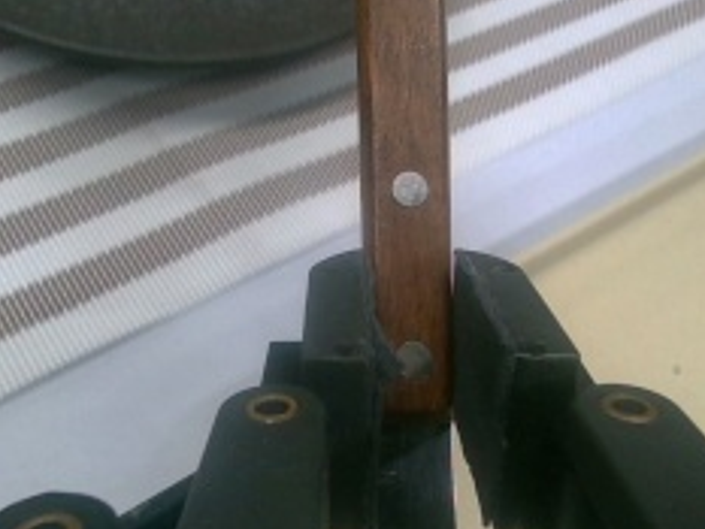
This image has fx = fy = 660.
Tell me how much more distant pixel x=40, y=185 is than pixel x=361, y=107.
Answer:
8.3 centimeters
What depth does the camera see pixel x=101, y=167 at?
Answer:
19.1 centimeters
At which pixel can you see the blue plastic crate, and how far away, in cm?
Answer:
I don't see any blue plastic crate in this image.
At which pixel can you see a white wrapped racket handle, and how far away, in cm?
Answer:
I can't see the white wrapped racket handle here.
